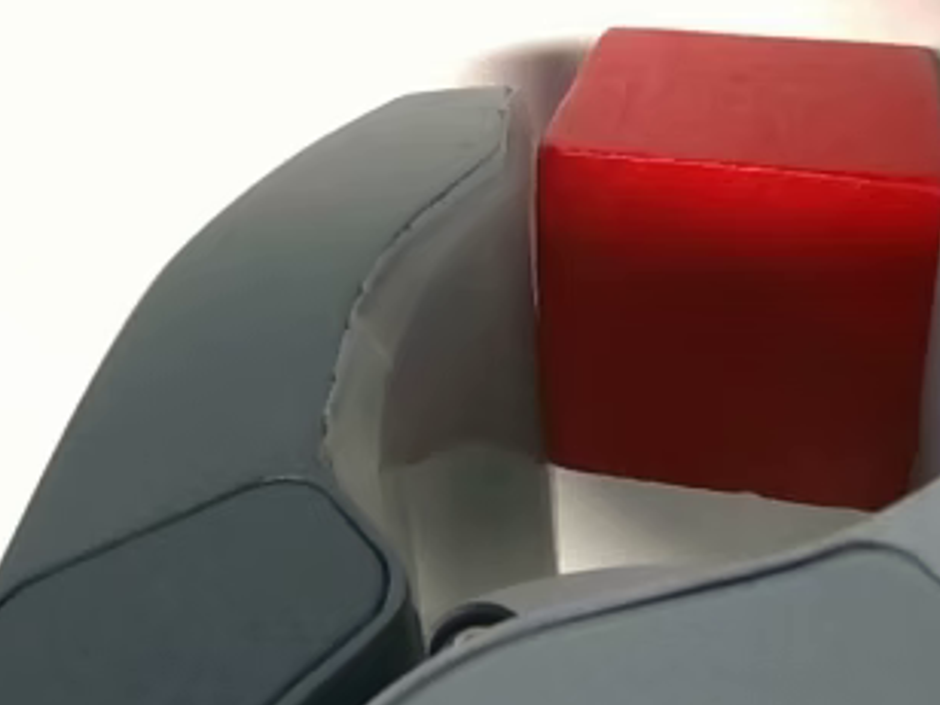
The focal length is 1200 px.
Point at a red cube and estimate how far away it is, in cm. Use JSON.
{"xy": [746, 267], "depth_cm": 11.3}
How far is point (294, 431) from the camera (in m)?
0.079
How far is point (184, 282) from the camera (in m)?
0.095
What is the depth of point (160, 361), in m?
0.087
